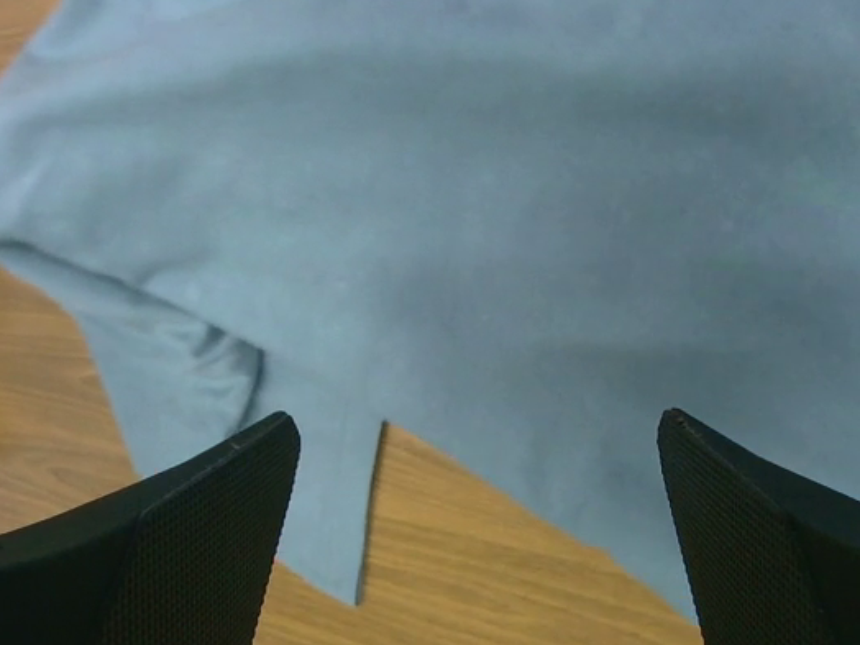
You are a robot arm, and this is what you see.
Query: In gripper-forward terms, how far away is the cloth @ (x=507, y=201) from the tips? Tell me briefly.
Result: Still 9cm.
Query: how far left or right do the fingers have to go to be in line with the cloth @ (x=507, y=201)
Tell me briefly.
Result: Best guess: 1cm to the right.
